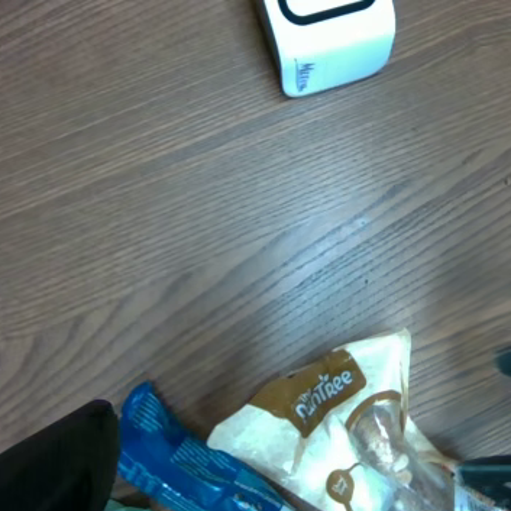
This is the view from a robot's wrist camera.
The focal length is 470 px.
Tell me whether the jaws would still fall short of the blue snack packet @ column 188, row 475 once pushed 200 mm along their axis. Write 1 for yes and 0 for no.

0

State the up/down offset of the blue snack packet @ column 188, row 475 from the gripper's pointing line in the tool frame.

Looks like 188 mm down.

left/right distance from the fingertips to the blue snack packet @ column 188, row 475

That's 91 mm left.

